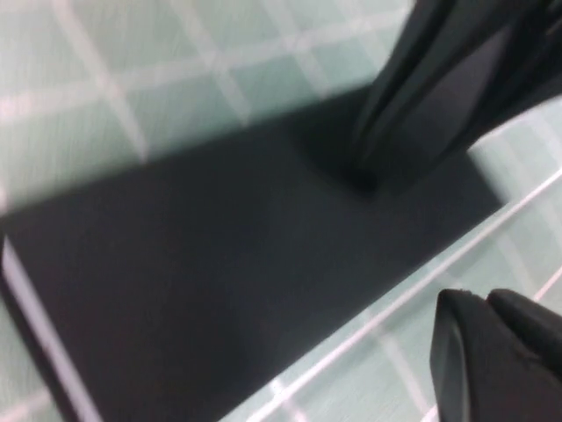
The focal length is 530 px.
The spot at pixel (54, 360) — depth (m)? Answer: 0.141m
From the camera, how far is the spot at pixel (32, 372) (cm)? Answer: 14.8cm
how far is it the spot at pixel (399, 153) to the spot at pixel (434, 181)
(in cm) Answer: 3.9cm
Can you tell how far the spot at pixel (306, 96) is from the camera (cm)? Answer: 24.2cm
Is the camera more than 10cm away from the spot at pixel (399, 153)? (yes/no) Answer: Yes
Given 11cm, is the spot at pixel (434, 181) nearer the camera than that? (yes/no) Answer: No
